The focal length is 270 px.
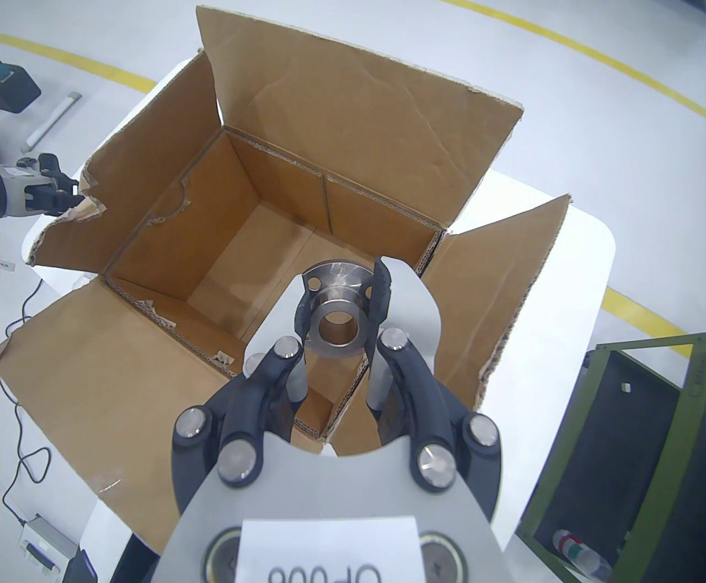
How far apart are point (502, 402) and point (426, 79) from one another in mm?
401

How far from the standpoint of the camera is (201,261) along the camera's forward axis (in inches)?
16.06

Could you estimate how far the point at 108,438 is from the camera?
196 millimetres

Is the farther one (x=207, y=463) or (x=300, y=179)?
(x=300, y=179)

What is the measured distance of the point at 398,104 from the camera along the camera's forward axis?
204 millimetres

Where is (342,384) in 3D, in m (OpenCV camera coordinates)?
(0.000, 0.148, 0.379)

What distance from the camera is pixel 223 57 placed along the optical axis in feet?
0.82

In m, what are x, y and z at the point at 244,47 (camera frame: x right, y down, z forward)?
(-0.090, -0.216, 0.233)

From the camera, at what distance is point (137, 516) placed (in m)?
0.17

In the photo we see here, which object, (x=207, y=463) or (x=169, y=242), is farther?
(x=169, y=242)

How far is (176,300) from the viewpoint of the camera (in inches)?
15.03

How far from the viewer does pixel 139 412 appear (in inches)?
8.33

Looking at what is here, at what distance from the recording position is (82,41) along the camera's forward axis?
5.287 ft

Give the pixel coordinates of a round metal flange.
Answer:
[336, 328]

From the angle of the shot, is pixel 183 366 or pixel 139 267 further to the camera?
pixel 139 267

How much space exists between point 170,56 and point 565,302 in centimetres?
227.6

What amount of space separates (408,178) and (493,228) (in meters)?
0.09

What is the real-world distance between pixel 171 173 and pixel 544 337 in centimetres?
54.2
